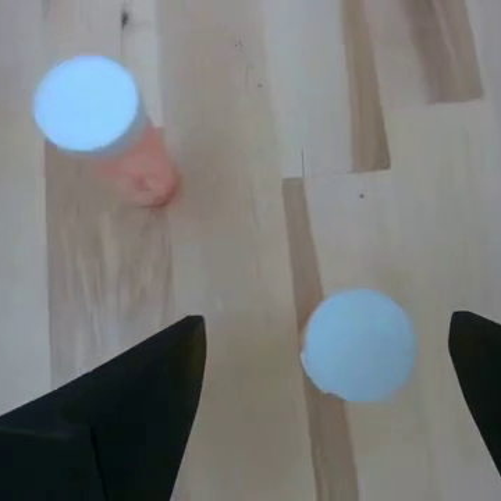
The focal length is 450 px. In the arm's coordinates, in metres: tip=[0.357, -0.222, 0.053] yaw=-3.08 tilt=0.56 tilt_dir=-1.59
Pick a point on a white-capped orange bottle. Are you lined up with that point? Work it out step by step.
White-capped orange bottle: at (359, 345)
Spot straight below the gripper: (325, 333)
Error right in the picture: about 0.007 m
Error up in the picture: about -0.002 m
Picture right, in the arm's axes = (cos(yaw), sin(yaw)) = (cos(-3.08), sin(-3.08)) = (-0.998, -0.062)
Picture up, in the arm's axes = (-sin(yaw), cos(yaw)) = (0.062, -0.998)
Move = error right * picture right + error up * picture up = 0.007 * (-0.998, -0.062) + (-0.002) * (0.062, -0.998) = (-0.007, 0.002) m
New position = tip + move = (0.357, -0.222) + (-0.007, 0.002) = (0.350, -0.220) m
Distance to move = sqrt((-0.007)^2 + 0.002^2) = 0.007 m
Lined up (within 0.02 m)? 0.007 < 0.02, so yes
